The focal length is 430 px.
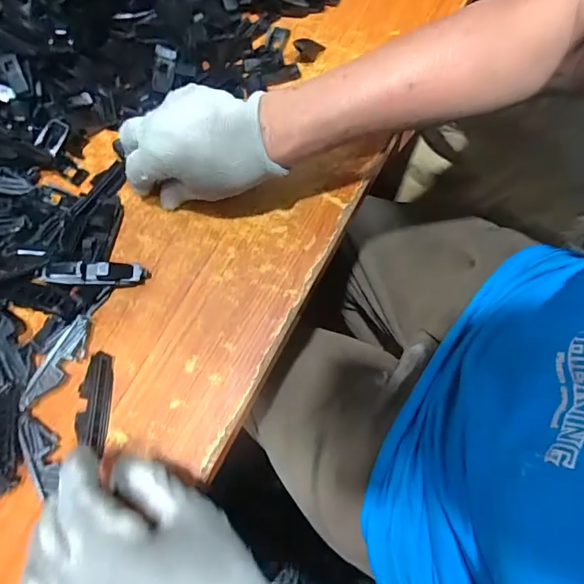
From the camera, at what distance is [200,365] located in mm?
343

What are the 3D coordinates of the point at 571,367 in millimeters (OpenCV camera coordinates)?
(163, 44, 249)

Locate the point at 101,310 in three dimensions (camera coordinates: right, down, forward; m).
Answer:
(-0.160, 0.016, 0.361)

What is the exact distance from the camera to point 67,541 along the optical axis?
22.1 centimetres

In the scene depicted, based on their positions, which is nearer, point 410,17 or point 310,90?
point 310,90

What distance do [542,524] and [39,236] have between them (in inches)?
15.74

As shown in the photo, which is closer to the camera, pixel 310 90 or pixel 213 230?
pixel 310 90

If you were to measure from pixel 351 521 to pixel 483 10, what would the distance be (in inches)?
16.48

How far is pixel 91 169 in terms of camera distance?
40.6 cm

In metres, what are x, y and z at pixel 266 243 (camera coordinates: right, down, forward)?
(-0.022, -0.043, 0.374)

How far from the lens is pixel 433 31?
0.294 m

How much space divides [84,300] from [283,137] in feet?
0.674

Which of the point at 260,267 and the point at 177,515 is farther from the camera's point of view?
the point at 260,267

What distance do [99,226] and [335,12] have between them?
13.00 inches

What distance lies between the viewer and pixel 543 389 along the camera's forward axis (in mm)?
274

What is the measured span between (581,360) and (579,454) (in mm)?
52

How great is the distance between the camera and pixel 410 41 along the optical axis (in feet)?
0.975

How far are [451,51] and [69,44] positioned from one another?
328 mm

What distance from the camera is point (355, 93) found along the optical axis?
0.980 feet

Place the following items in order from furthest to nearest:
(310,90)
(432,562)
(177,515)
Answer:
(432,562)
(310,90)
(177,515)

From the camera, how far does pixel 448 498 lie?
0.334 metres

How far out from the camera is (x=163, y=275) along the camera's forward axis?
36.9 cm

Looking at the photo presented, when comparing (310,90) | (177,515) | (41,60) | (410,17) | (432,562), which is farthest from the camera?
(410,17)
